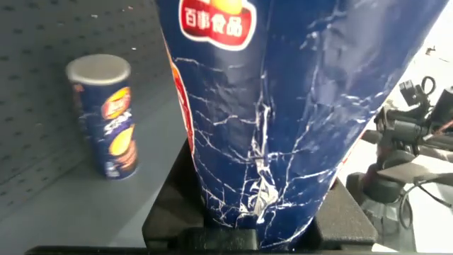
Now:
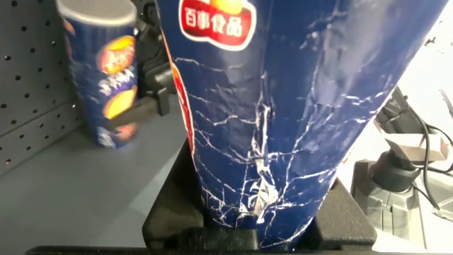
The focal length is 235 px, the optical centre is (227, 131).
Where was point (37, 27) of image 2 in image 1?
[51, 84]
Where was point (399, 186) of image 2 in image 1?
[388, 197]
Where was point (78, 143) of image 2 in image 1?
[86, 173]
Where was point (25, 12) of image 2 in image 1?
[43, 74]
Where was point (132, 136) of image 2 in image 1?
[132, 164]
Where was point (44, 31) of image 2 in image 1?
[57, 85]
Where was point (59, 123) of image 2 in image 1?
[69, 157]
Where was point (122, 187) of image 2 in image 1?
[122, 209]
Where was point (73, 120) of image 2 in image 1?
[81, 153]
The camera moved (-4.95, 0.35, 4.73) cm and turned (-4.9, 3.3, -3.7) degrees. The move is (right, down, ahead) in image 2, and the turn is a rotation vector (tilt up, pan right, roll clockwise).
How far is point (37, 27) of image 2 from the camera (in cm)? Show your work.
Match in image 1: (51, 84)
Lens distortion: small
With the camera's turn undone = (51, 84) rotated by (4.9, -3.3, 3.7) degrees = (29, 47)
Shift in y = 47 - 27 = 20 px
Pixels from centre = 47 - 131 = -84 px
Depth = (focal length · move down - pixels from centre · move ahead) / shift = (235 · 0.35 - (-84) · 4.73) / 20 = (82.25 - (-397.32)) / 20 = 479.57 / 20 = 24.0 cm
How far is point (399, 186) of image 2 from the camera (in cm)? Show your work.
Match in image 1: (388, 197)
Lens distortion: small
With the camera's turn undone = (388, 197) rotated by (4.9, -3.3, 3.7) degrees = (362, 183)
Shift in x = 362 - 399 = -37 px
Pixels from centre = 362 - 227 = 135 px
Depth = (focal length · move right - pixels from centre · move ahead) / shift = (235 · (-4.95) - 135 · 4.73) / (-37) = (-1163.25 - 638.55) / (-37) = -1801.8 / (-37) = 48.7 cm
